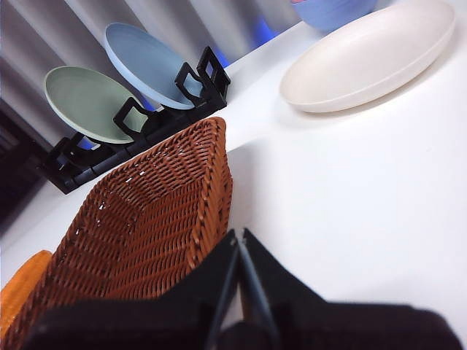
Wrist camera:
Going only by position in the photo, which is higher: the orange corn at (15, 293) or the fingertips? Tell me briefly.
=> The fingertips are higher in the photo.
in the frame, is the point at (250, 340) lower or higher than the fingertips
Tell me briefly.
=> The point at (250, 340) is lower in the frame.
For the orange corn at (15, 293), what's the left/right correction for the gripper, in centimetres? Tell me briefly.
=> Just about 24.7 centimetres to the left.
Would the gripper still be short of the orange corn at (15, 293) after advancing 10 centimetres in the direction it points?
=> Yes
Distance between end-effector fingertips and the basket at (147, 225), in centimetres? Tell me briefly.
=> My estimate: 26.2 centimetres.
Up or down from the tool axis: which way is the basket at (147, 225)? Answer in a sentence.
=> You'd move down.
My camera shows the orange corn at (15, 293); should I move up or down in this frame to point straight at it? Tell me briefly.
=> Looks like down.
